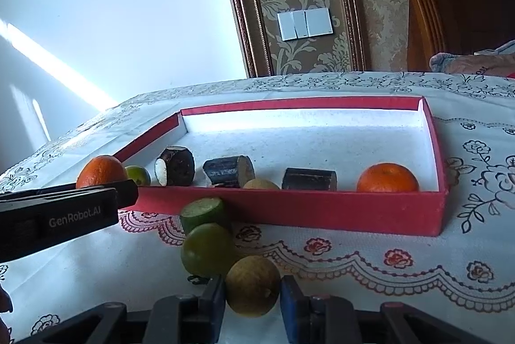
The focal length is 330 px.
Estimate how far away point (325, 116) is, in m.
0.367
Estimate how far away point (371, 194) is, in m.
0.191
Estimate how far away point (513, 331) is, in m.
0.120
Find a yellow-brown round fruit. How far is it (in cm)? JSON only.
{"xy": [252, 284], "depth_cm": 13.4}
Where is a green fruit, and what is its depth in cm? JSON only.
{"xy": [208, 253], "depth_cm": 19.3}
